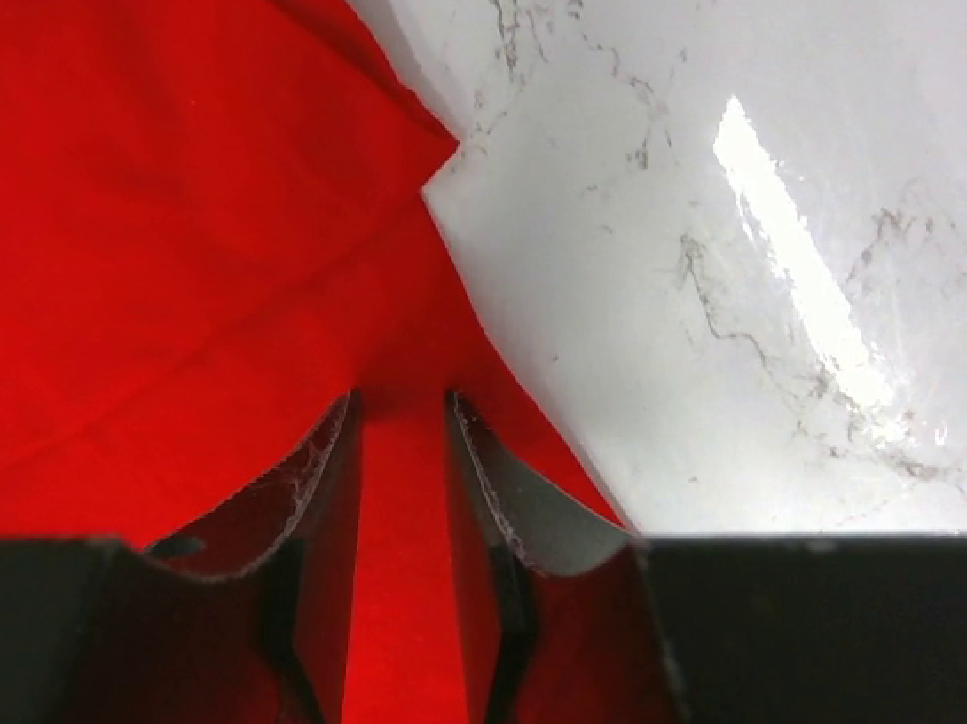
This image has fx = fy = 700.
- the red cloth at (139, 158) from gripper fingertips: 3 in
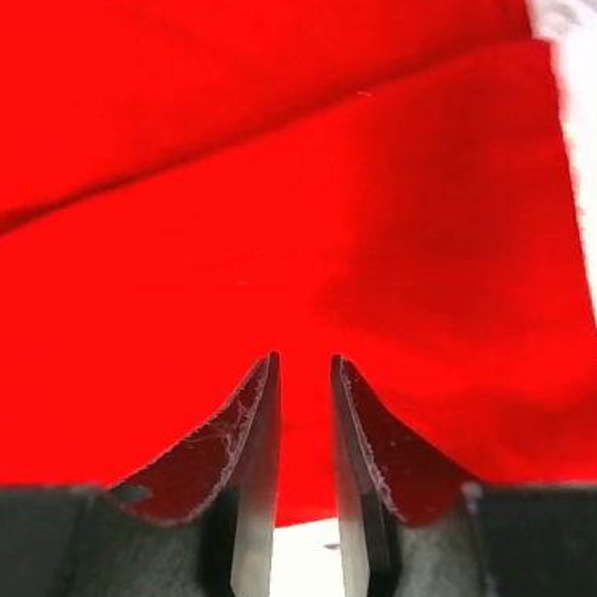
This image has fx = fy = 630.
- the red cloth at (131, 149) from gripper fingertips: 3 in
